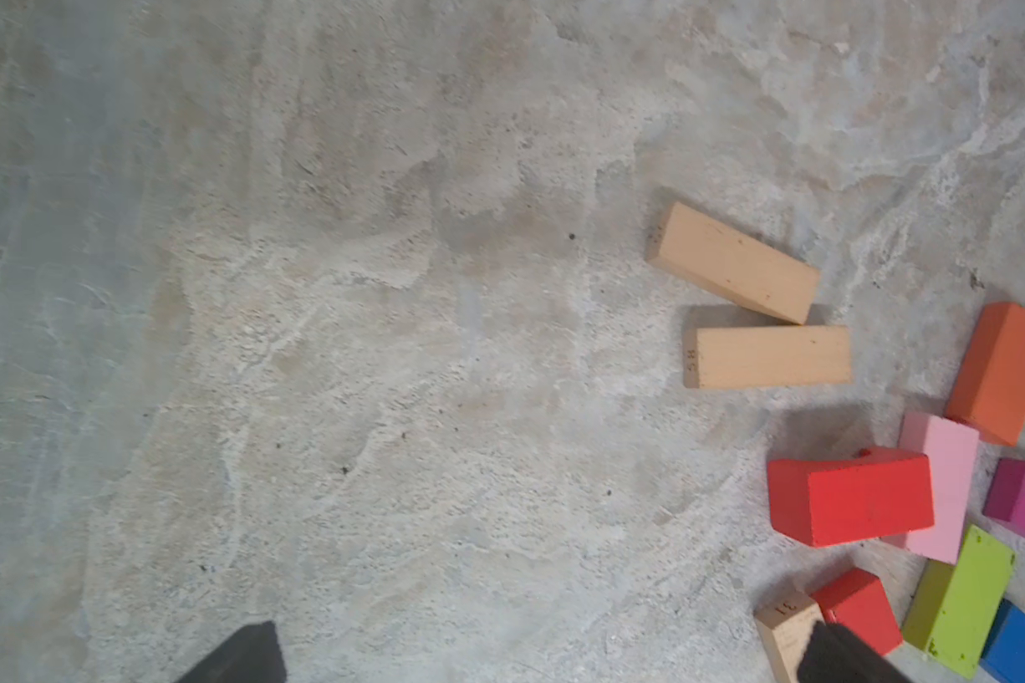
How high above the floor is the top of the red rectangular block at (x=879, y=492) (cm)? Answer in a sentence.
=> It reaches 2.8 cm.
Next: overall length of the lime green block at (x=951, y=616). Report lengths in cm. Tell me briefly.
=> Approximately 5.9 cm.
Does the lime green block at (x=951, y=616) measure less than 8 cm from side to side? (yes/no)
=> Yes.
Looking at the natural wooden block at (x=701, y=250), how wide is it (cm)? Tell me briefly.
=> Looks like 2.7 cm.
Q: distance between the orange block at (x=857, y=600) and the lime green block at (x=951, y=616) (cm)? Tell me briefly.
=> Around 5.1 cm, point to point.
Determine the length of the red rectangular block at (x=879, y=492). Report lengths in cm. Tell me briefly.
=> 6.8 cm or so.
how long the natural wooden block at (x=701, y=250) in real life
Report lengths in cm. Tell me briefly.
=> Somewhere around 7.6 cm.
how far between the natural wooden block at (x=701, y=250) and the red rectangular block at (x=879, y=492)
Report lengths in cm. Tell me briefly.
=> roughly 12.1 cm
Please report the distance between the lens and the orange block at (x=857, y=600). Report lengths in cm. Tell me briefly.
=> Approximately 24.8 cm.
